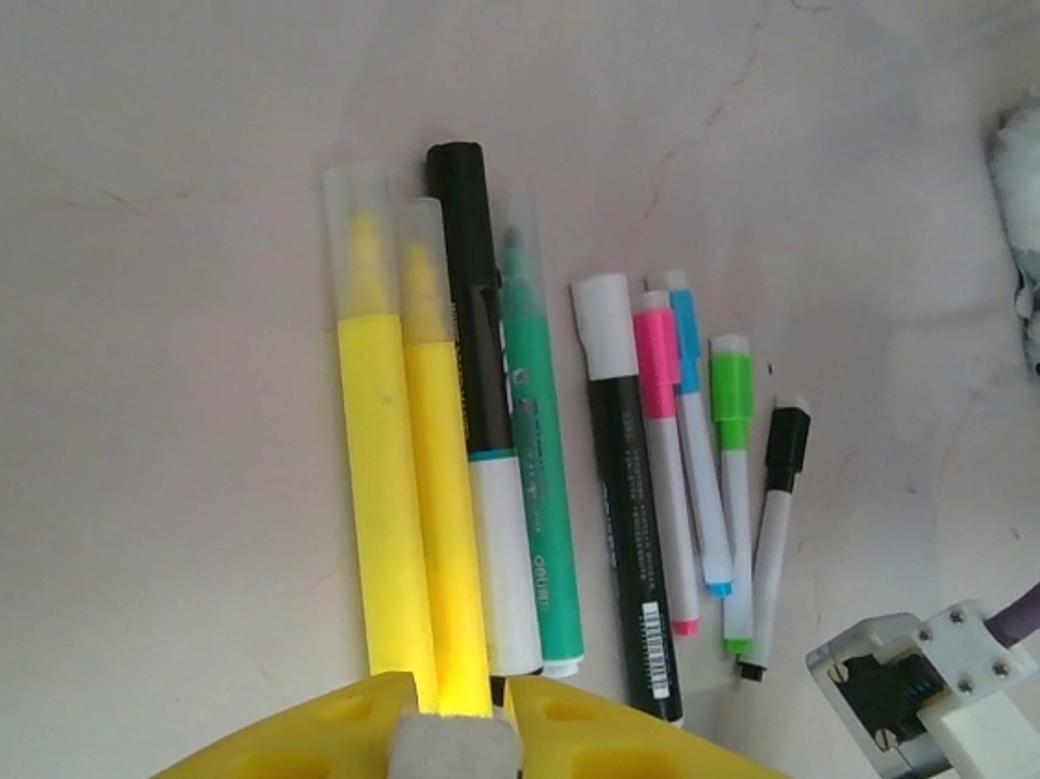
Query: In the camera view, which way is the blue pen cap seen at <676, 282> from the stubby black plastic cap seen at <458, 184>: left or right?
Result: Right
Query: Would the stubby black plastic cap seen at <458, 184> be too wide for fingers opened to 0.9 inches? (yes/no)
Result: No
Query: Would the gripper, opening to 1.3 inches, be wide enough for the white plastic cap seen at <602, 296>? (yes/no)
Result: Yes
